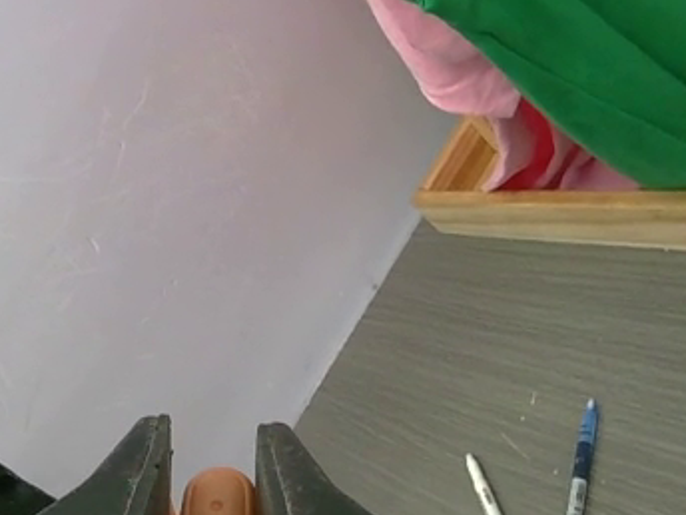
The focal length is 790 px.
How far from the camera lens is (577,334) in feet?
2.041

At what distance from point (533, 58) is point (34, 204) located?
1.466 feet

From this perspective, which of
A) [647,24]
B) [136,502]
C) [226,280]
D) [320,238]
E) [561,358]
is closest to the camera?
[136,502]

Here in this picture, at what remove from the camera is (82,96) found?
0.692m

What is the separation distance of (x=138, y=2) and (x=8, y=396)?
376 mm

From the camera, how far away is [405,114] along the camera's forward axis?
88.6 cm

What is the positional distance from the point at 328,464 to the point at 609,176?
1.110 ft

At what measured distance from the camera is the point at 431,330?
73.4 centimetres

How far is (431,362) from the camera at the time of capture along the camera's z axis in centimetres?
70.7

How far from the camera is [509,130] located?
599 millimetres

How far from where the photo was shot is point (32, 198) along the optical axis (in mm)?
676

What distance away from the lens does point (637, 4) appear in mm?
429

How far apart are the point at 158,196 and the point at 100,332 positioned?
141mm

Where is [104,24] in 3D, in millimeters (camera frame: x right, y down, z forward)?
(-212, -207, 697)

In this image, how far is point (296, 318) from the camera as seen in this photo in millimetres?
837

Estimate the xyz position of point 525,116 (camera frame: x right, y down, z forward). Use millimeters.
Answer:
(126, -98, 594)

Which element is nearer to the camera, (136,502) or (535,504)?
(136,502)

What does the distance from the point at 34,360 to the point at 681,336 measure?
52.6cm

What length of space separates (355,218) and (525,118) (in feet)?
0.981

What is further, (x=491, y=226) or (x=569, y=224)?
(x=491, y=226)

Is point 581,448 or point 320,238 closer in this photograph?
point 581,448

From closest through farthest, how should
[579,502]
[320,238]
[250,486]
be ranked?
1. [250,486]
2. [579,502]
3. [320,238]

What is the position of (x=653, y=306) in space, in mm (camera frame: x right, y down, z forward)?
(218, 37, 594)
